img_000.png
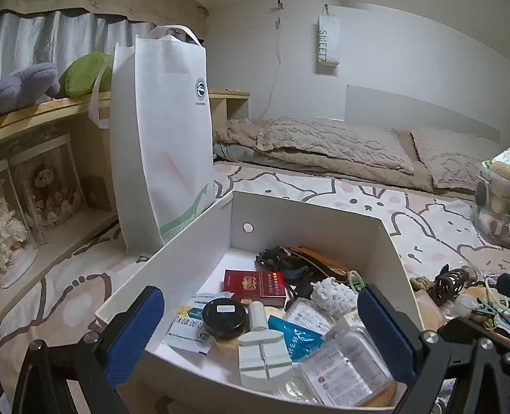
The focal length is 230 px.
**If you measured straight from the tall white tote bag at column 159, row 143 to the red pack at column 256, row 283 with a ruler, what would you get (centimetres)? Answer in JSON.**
{"answer_cm": 26.0}

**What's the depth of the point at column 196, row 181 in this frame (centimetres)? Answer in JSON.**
{"answer_cm": 44.0}

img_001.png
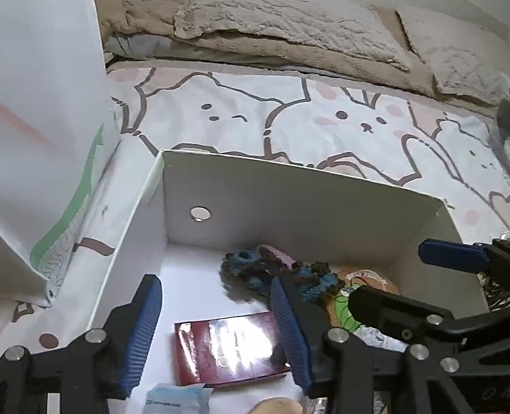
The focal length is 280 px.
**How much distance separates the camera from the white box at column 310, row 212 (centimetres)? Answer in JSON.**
{"answer_cm": 24.6}

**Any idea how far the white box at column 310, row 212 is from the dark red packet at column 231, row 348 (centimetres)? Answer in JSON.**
{"answer_cm": 13.1}

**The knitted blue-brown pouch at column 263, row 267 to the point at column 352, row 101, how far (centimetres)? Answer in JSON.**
{"answer_cm": 46.9}

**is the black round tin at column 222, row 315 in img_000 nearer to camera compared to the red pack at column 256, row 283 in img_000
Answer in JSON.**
{"answer": true}

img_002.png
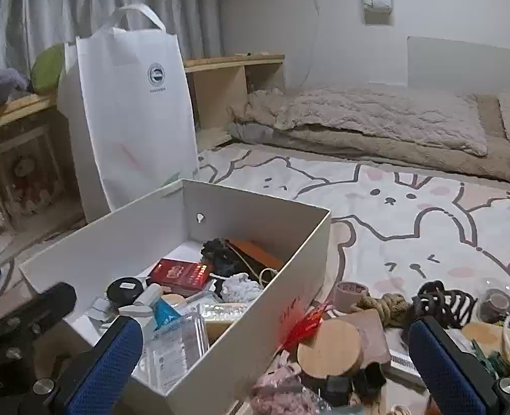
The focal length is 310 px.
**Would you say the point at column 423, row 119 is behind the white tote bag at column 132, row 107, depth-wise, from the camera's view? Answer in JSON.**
{"answer": true}

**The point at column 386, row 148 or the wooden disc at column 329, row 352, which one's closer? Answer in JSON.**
{"answer": "wooden disc at column 329, row 352"}

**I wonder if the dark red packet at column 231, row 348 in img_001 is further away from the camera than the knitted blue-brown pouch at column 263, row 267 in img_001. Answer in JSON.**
{"answer": false}

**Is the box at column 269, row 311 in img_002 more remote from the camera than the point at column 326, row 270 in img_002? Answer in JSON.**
{"answer": false}

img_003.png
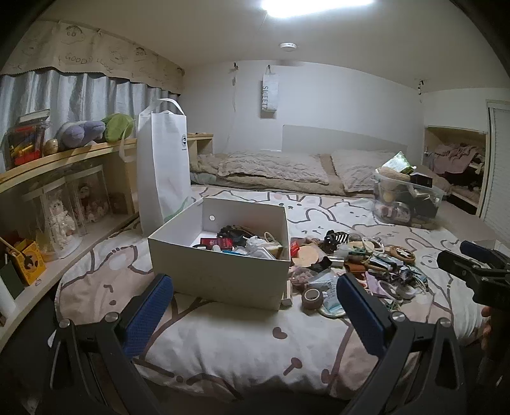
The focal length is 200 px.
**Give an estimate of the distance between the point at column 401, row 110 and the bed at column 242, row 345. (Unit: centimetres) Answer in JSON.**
{"answer_cm": 197.9}

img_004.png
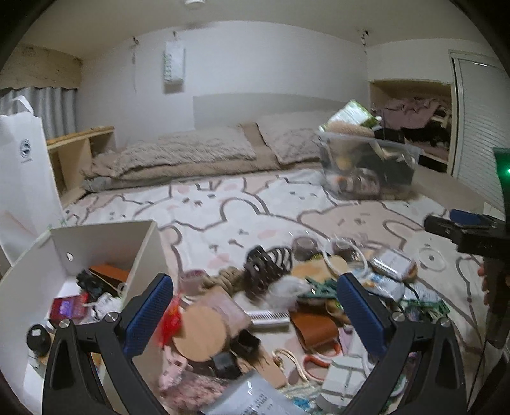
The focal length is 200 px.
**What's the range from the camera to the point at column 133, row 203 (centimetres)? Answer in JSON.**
{"answer_cm": 57.1}

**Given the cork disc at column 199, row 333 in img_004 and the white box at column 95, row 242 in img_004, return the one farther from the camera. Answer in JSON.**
{"answer": "white box"}

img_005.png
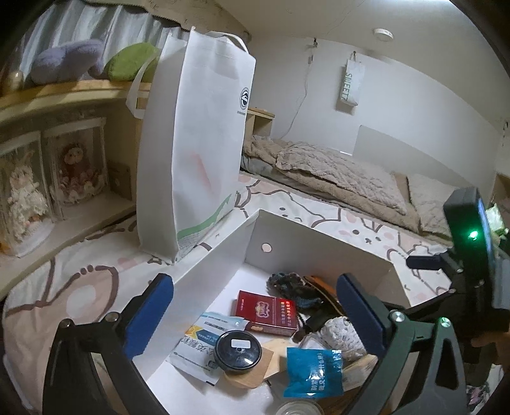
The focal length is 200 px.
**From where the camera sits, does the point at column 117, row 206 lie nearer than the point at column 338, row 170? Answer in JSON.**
{"answer": true}

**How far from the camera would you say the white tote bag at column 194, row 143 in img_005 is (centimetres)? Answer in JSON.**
{"answer_cm": 26.4}

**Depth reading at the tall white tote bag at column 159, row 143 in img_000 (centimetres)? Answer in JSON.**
{"answer_cm": 33.6}

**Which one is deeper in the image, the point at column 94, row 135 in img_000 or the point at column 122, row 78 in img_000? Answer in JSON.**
{"answer": "point at column 94, row 135 in img_000"}

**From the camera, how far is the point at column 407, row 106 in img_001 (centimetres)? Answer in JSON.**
{"answer_cm": 58.8}

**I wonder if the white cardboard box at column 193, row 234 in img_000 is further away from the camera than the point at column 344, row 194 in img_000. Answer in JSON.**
{"answer": false}

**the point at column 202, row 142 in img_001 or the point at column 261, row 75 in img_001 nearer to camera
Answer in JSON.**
{"answer": "point at column 202, row 142 in img_001"}

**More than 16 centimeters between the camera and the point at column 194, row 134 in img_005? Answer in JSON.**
{"answer": true}

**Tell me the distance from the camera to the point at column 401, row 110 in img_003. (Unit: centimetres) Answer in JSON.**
{"answer_cm": 115.3}

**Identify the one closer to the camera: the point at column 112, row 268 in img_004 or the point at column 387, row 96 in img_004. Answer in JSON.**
{"answer": "point at column 112, row 268 in img_004"}

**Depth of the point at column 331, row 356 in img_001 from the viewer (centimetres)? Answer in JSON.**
{"answer_cm": 7.0}

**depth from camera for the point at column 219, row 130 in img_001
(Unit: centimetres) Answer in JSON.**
{"answer_cm": 43.0}

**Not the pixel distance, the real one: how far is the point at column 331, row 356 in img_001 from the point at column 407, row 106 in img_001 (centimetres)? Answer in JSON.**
{"answer_cm": 68.7}

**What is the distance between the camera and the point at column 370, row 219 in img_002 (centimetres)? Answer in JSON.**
{"answer_cm": 57.7}

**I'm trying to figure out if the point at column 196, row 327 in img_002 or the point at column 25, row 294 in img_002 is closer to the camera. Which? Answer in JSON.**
{"answer": "point at column 196, row 327 in img_002"}

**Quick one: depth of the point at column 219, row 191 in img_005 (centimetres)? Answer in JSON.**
{"answer_cm": 36.0}

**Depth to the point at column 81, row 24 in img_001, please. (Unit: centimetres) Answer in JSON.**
{"answer_cm": 18.5}

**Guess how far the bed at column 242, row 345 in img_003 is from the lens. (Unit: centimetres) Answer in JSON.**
{"answer_cm": 26.4}

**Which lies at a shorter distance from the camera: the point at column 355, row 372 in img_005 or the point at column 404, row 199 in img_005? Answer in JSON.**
{"answer": "point at column 355, row 372 in img_005"}

